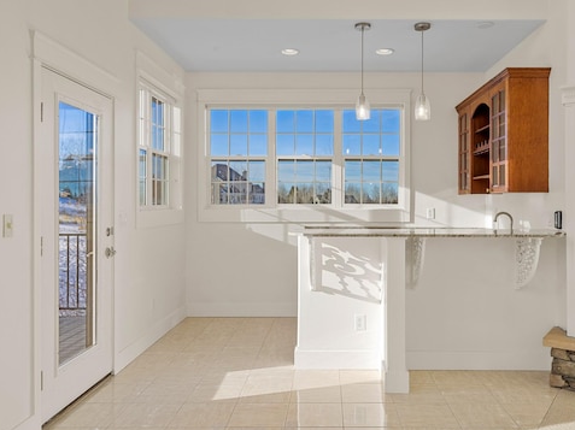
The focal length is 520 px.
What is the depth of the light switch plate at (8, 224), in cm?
255.9
